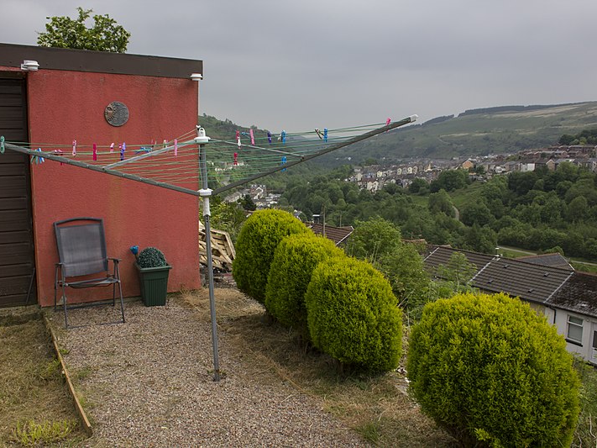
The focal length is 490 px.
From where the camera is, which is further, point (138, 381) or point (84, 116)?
point (84, 116)

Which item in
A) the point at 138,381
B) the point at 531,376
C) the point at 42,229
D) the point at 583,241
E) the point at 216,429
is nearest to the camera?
the point at 531,376

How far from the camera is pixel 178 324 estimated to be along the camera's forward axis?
532 cm

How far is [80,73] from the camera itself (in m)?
5.59

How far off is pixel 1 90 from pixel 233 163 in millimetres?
3206

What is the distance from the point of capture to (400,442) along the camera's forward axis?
299cm

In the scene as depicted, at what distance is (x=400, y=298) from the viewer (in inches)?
303

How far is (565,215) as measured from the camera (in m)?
41.0

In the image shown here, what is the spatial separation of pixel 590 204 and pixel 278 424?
148ft

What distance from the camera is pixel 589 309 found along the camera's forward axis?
20.4 m

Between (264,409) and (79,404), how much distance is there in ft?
4.19

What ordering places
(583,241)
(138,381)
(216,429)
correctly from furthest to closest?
(583,241) → (138,381) → (216,429)

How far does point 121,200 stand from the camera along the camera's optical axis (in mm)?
6012

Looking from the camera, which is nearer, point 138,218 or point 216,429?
point 216,429

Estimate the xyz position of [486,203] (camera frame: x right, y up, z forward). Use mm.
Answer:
(17051, 1830, 44477)

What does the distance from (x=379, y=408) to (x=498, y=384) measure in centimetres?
110

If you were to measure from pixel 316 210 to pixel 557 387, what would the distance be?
2608 centimetres

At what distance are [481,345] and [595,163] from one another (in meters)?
55.2

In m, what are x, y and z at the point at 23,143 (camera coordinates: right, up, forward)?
(-2.96, 0.87, 5.17)

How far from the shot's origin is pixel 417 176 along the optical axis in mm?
58105

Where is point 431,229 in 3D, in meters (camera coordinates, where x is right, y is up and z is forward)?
(9.86, -0.37, 36.38)

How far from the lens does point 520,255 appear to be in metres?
35.6

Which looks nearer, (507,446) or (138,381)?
(507,446)
